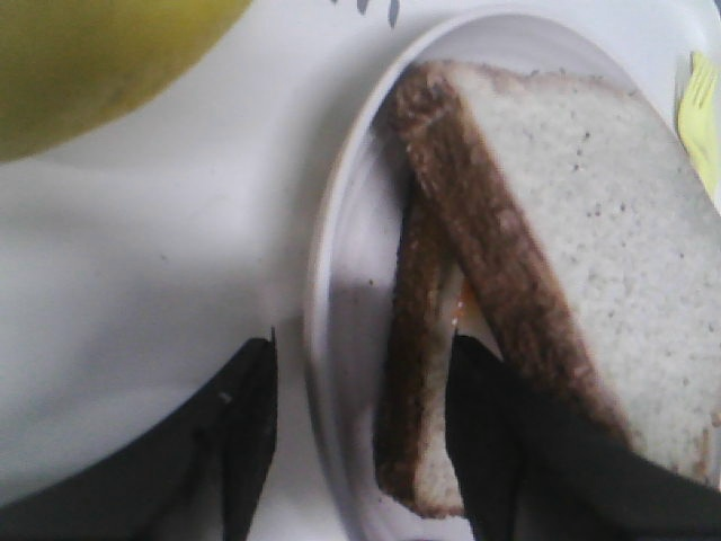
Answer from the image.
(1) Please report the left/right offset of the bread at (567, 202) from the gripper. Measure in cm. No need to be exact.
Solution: Right by 5 cm.
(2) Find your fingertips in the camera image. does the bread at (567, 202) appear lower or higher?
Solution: Higher.
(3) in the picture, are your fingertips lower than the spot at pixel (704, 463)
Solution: No.
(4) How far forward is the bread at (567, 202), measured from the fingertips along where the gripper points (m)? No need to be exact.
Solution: 0.03 m.
